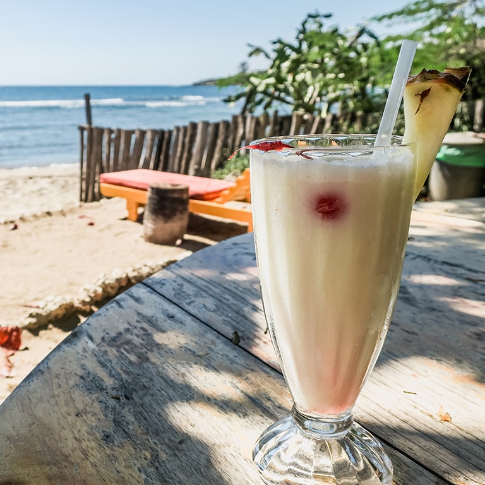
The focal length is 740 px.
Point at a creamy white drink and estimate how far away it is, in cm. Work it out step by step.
Pixel: (330, 263)
Opposite edges: (323, 414), (336, 151)
Size in pixels = sqrt((336 - 323)^2 + (414 - 151)^2) = 263 px
Real size: about 14.3 cm
Depth = focal length * real size / size in pixels = 740 * 14.3 / 263 = 40.2 cm
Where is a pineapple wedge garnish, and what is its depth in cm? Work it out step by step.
Pixel: (431, 113)
Opposite edges: (415, 196), (447, 67)
Size in pixels = sqrt((447 - 415)^2 + (196 - 67)^2) = 133 px
Real size: about 7.0 cm
Depth = focal length * real size / size in pixels = 740 * 7.0 / 133 = 38.9 cm
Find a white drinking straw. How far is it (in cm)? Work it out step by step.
Pixel: (396, 92)
Opposite edges: (380, 145), (410, 40)
Size in pixels = sqrt((410 - 380)^2 + (145 - 40)^2) = 109 px
Real size: about 5.8 cm
Depth = focal length * real size / size in pixels = 740 * 5.8 / 109 = 39.4 cm
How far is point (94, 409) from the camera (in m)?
0.425
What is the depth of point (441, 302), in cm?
51.5
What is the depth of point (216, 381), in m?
0.443
